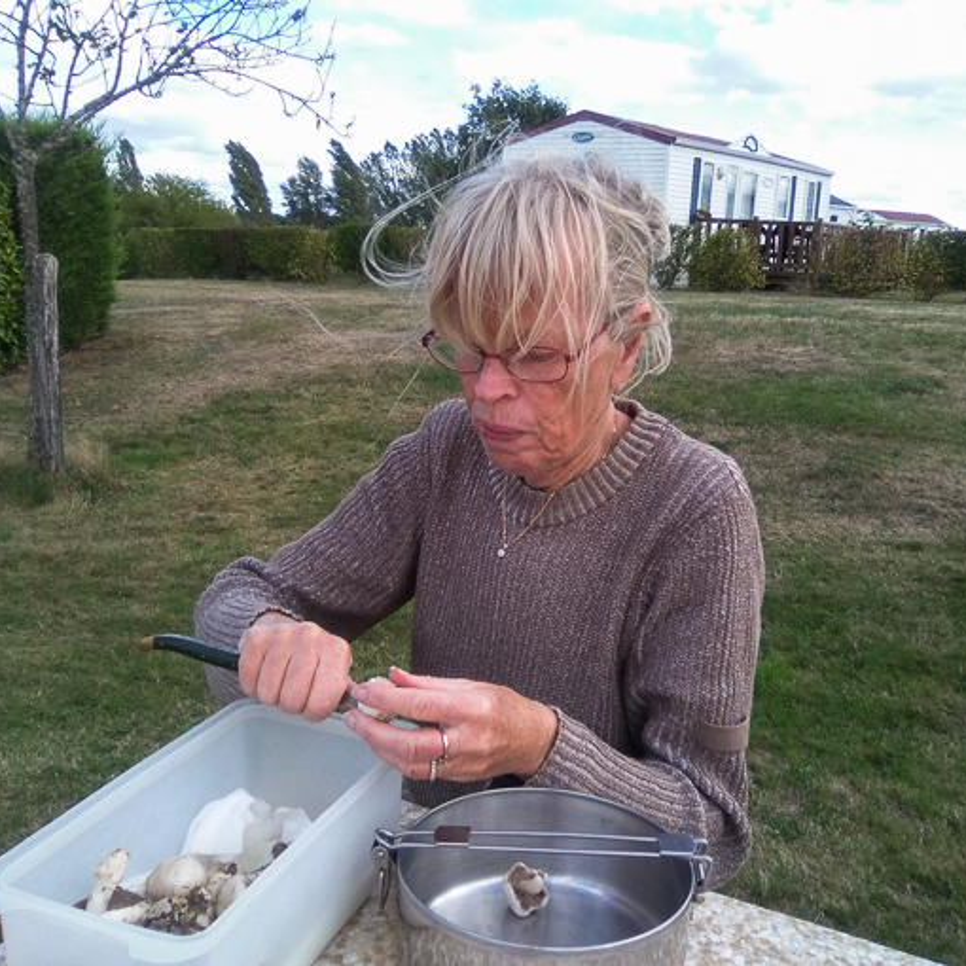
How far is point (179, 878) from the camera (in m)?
0.888
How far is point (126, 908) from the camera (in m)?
0.842
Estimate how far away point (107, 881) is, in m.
0.871
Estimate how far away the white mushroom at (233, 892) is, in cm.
87.9
